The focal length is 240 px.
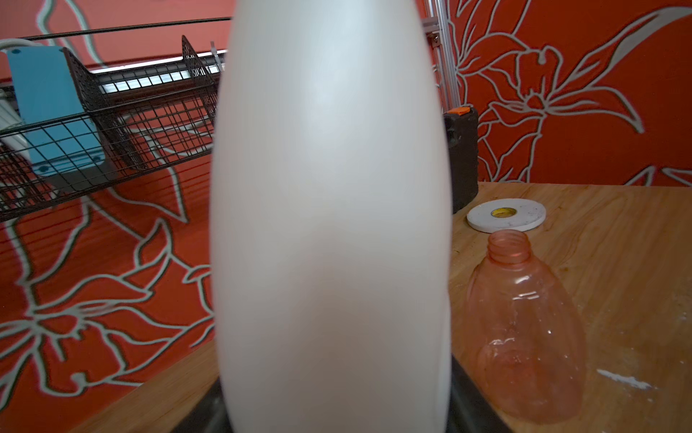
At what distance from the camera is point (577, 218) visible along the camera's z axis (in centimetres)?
38.2

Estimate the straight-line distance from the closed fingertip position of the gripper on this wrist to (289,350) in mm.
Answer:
56

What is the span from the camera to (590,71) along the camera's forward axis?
45.7 cm

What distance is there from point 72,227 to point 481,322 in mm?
515

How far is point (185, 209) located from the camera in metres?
0.403

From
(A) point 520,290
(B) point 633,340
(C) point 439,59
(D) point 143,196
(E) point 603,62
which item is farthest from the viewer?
(C) point 439,59

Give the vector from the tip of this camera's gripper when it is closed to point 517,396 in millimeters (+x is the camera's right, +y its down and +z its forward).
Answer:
(128, 83, 89)

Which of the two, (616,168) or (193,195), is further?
(616,168)

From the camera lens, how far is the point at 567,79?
486mm

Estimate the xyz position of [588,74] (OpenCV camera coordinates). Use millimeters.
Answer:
(454, -241, 461)

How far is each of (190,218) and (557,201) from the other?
0.651m

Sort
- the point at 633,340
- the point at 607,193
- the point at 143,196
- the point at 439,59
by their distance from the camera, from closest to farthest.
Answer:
the point at 633,340 → the point at 143,196 → the point at 607,193 → the point at 439,59

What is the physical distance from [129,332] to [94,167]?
0.923 feet

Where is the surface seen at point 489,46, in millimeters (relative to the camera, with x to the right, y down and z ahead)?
(330, -361, 572)

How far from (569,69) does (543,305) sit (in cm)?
54.4

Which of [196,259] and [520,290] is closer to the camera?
[520,290]

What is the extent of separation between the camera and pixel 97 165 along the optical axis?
234mm

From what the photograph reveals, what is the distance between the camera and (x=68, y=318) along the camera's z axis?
0.345 metres

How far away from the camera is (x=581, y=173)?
53.0 cm

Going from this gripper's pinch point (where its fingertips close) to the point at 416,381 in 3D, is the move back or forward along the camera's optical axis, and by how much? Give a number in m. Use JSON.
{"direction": "back", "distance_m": 0.046}

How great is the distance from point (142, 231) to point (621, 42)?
0.846 metres

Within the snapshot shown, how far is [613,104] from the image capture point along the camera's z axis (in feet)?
1.476

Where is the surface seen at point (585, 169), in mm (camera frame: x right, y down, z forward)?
(507, -80, 521)

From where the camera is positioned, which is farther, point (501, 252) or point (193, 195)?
point (193, 195)

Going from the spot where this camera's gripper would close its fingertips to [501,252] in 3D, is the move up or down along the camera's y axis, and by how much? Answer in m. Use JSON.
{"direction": "up", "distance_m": 0.021}

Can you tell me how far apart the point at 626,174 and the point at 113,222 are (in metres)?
0.905

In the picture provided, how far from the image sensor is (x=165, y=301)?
401 mm
